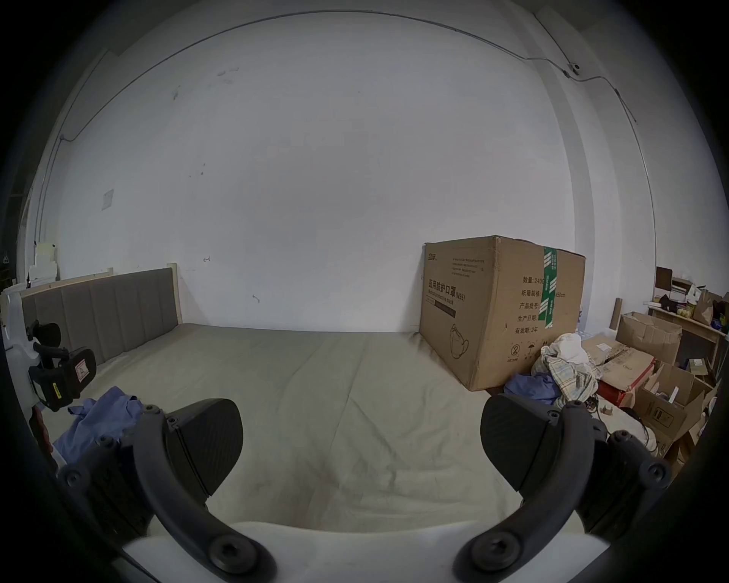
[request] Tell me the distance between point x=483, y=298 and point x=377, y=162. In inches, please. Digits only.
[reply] 35.3
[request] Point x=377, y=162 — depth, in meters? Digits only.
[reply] 1.036
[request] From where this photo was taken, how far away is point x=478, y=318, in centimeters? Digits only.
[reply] 61.9
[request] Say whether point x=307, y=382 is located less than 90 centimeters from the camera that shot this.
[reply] yes
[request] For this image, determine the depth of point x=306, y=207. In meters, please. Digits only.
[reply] 1.052
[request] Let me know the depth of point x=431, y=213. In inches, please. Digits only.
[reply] 43.6
